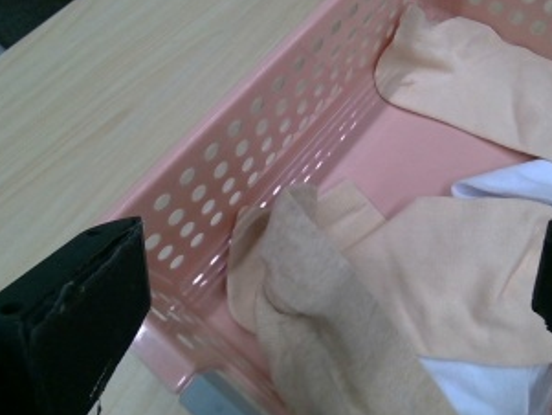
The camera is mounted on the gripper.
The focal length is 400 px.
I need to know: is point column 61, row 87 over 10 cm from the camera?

Yes.

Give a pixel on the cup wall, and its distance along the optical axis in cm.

I can't find the cup wall in this picture.

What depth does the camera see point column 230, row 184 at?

20.8 cm.

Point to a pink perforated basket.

column 255, row 147

